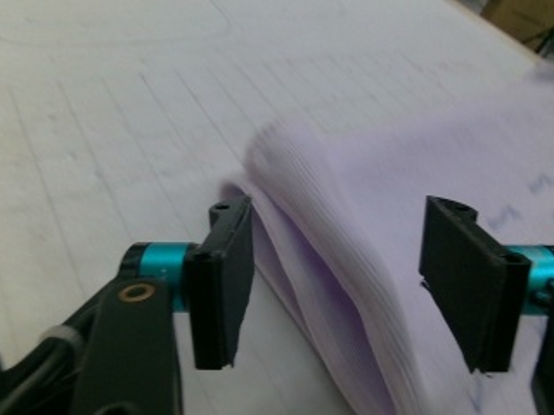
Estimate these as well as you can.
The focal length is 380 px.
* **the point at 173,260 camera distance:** 7.7 cm
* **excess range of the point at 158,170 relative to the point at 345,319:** 5.1 cm
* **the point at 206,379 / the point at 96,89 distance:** 15.0 cm
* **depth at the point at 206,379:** 11.8 cm
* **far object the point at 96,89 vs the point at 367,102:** the point at 367,102
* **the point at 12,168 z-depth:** 15.1 cm
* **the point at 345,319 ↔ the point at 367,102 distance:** 17.3 cm
